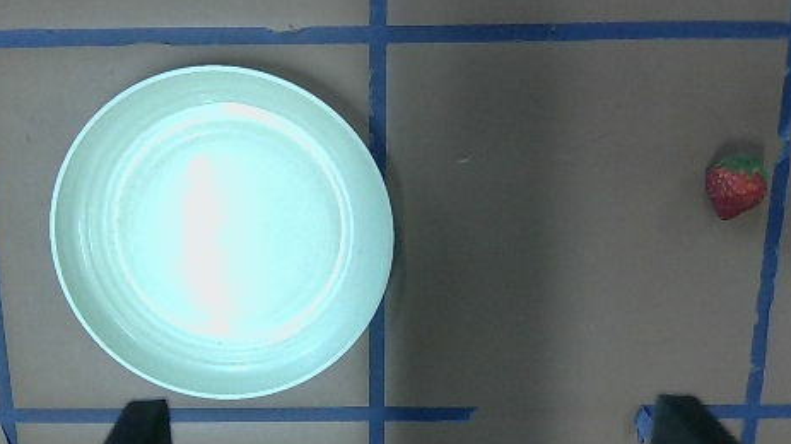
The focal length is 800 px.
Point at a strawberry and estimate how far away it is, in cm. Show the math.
Location: (735, 178)
Edges: (724, 160), (749, 208)
Size in pixels = √((749 - 724)² + (208 - 160)²) = 54 px
True size ≈ 3.0 cm
Distance from the camera = focal length × true size / size in pixels = 800 × 3.0 / 54 = 44.4 cm
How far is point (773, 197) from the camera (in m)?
0.474
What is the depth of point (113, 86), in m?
0.460
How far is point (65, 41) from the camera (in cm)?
45.4
